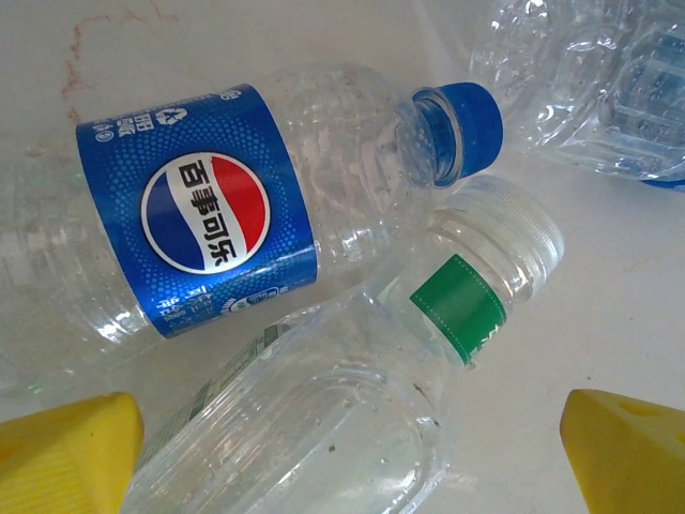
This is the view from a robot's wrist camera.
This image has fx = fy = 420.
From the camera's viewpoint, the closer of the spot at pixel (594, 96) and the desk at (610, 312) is the spot at pixel (594, 96).
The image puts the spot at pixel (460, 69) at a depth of 16.2 cm.
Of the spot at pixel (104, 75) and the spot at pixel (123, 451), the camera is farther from the spot at pixel (104, 75).
